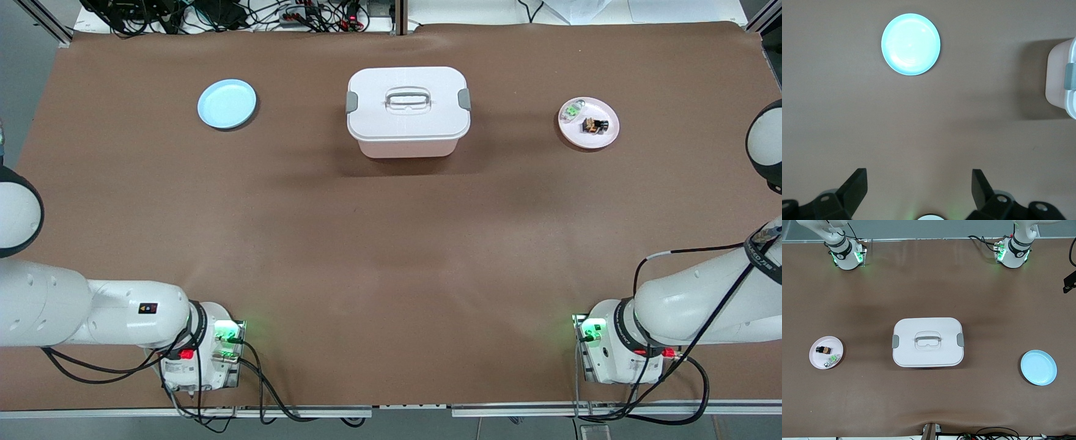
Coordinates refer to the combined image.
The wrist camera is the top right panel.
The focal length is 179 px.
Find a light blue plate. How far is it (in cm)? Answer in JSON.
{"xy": [911, 44], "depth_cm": 56.0}
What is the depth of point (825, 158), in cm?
66.2
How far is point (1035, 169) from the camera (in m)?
0.64
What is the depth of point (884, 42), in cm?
55.7
